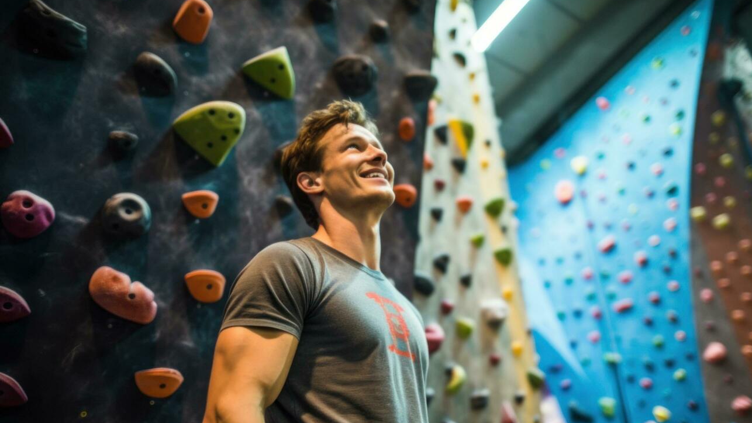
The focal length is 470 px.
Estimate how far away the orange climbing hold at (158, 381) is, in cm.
115.6
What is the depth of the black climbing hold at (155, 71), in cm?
130.3
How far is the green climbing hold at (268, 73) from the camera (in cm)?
157.0
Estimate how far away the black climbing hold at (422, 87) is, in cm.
211.5
